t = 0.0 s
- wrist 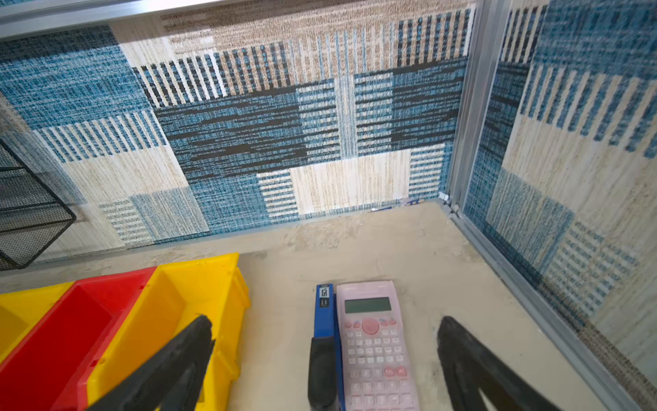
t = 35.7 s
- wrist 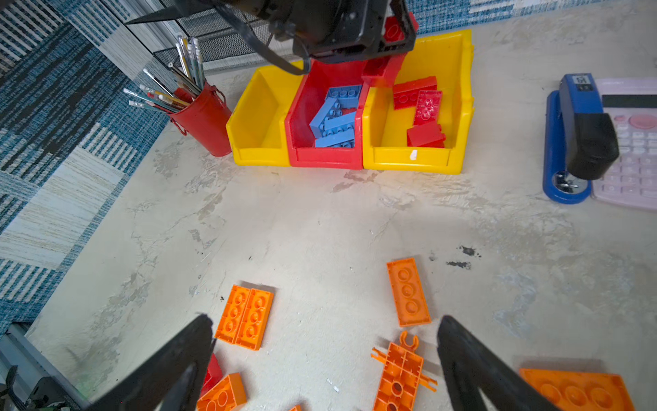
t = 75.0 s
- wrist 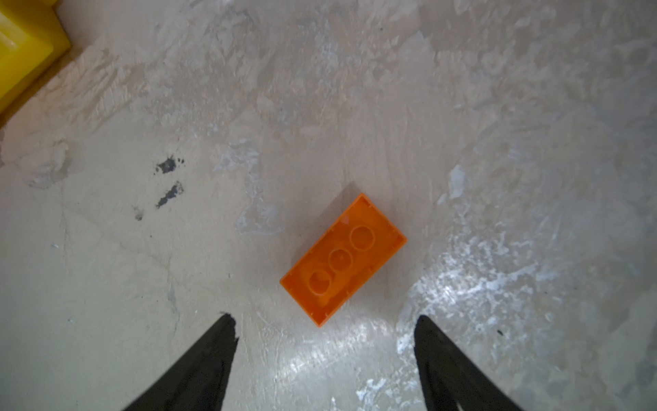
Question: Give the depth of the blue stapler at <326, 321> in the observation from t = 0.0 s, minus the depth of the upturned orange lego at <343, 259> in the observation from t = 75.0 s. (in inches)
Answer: 6 inches

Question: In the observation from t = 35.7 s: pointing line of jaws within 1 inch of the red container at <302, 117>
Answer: No

